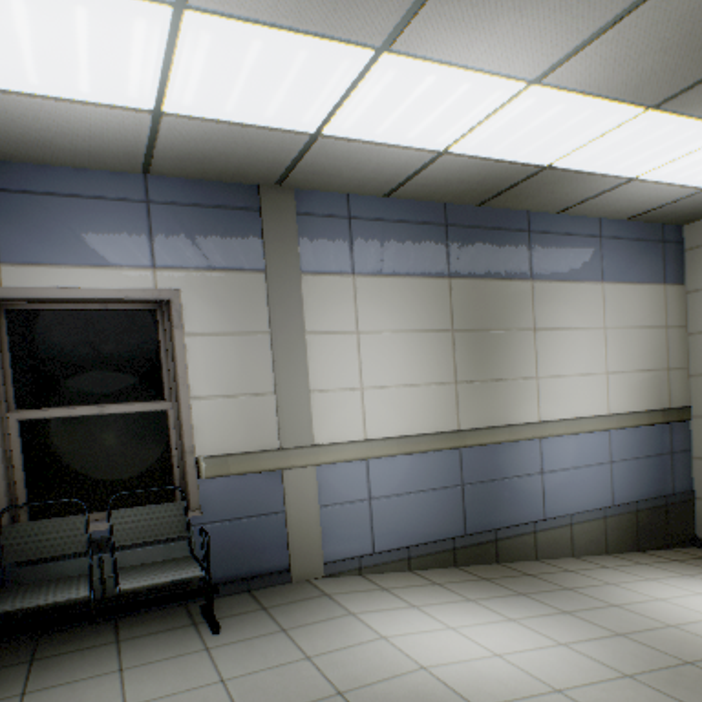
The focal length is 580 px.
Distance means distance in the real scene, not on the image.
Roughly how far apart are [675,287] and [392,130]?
4598 millimetres

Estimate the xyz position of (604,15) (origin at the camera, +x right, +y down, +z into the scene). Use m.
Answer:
(1.25, -1.61, 3.08)

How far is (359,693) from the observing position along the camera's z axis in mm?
2774

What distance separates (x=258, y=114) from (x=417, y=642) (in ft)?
11.1

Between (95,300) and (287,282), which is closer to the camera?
(95,300)

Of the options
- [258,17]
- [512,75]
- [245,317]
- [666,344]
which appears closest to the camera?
[258,17]

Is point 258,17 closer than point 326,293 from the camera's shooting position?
Yes

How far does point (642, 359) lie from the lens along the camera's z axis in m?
6.65

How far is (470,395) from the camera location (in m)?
5.67

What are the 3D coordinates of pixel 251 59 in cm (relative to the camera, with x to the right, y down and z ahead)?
(-50, -147, 331)

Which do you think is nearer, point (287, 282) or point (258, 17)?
point (258, 17)

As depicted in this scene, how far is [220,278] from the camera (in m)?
4.84

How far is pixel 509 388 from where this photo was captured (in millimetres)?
5863

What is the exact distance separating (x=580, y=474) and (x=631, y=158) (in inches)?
124

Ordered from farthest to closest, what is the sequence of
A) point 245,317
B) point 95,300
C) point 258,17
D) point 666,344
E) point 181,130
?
point 666,344, point 245,317, point 95,300, point 181,130, point 258,17

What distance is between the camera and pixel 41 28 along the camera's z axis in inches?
118

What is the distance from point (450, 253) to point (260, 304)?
6.40 feet

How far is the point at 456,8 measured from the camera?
298 centimetres

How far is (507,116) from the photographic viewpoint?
407 centimetres

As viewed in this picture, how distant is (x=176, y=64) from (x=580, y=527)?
550 centimetres

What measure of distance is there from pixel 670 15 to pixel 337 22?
1.65m

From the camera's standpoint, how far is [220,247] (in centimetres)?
488

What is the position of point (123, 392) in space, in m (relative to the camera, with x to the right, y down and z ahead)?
(-1.75, 0.35, 4.62)
